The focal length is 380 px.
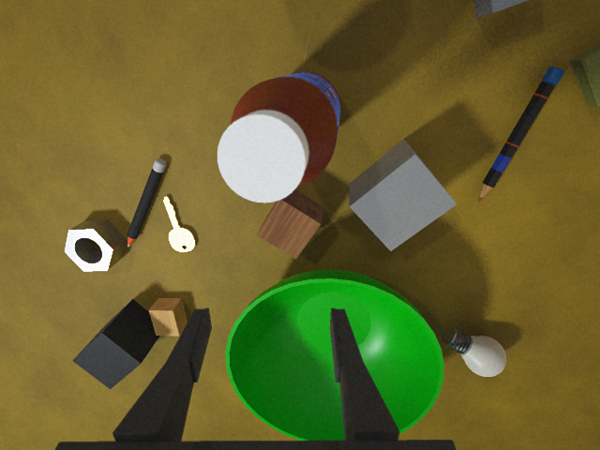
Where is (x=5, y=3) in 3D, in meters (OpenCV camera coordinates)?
(-0.205, -0.154, 0.262)

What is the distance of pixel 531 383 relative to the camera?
33.9 centimetres

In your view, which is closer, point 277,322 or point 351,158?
point 351,158

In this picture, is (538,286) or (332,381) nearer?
(538,286)

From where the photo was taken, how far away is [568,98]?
245 millimetres

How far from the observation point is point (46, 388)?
41.7cm

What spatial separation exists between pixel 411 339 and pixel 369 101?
188 mm

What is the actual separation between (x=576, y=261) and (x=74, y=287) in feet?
1.413

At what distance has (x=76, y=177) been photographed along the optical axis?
0.309m

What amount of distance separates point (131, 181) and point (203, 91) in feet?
0.318

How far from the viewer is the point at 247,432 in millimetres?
407

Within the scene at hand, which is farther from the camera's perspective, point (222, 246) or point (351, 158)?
point (222, 246)

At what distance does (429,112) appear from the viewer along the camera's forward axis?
10.17 inches

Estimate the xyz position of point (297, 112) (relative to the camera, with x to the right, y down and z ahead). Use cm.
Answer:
(-0.1, -4.2, 14.2)

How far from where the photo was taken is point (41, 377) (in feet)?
1.346

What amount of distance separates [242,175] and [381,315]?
0.231m

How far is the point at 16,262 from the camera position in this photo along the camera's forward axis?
35.1 cm
